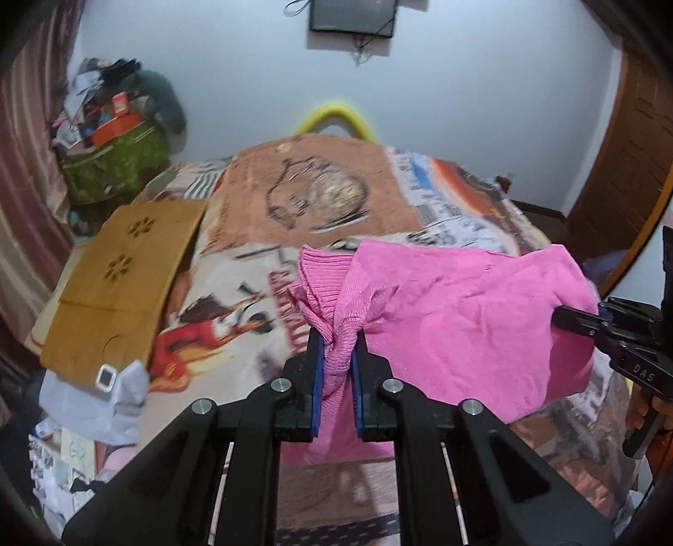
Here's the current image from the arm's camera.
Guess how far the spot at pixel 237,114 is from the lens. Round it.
1.13m
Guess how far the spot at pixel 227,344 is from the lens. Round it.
0.27m
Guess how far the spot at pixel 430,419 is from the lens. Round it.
0.06m
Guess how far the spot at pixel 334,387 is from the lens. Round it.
0.11m
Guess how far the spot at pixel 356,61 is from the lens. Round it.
0.97m
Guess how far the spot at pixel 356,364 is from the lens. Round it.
0.09m
